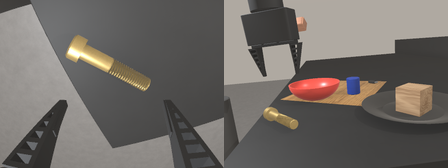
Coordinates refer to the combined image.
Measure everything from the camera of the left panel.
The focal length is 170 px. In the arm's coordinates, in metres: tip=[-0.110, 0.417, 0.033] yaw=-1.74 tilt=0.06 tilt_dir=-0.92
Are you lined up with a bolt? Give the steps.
Bolt: at (105, 63)
Spot straight below the gripper: (116, 50)
Offset right in the image ≈ -0.012 m
Offset up in the image ≈ -0.007 m
Image right, in the arm's axes = (cos(yaw), sin(yaw)) = (cos(-1.74), sin(-1.74)) = (-0.168, -0.986)
Image up, in the arm's axes = (-sin(yaw), cos(yaw)) = (0.986, -0.168)
Move = offset right × image right + offset up × image up = -0.012 × (-0.168, -0.986) + (-0.007) × (0.986, -0.168) = (-0.005, 0.013) m
New position = tip + move = (-0.110, 0.417) + (-0.005, 0.013) = (-0.115, 0.430) m
Length of the move = √((-0.005)² + 0.013²) = 0.014 m
Lined up (within 0.02 m)? 0.014 < 0.02, so yes
